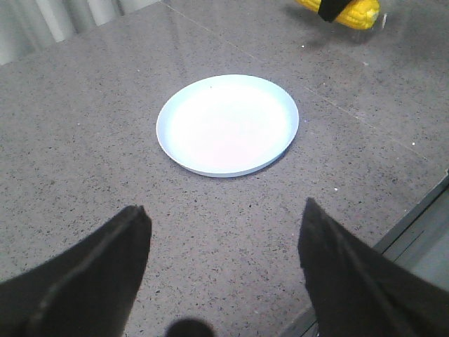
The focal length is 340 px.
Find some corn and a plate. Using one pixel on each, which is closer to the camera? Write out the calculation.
Corn: at (360, 13), depth ≈ 50.6 cm
Plate: at (226, 126), depth ≈ 45.7 cm
Compare the depths: 45.7 < 50.6
Answer: plate
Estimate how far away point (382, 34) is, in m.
0.574
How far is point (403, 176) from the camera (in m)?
0.382
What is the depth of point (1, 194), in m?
0.421
